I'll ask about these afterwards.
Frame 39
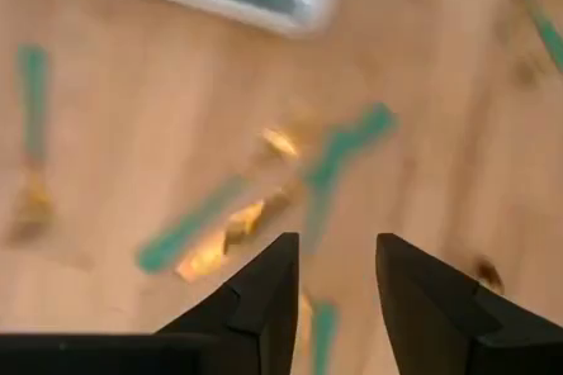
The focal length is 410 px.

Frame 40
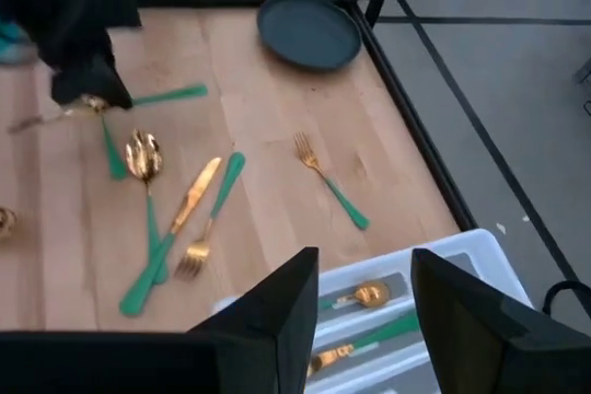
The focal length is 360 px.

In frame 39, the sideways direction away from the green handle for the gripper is right.
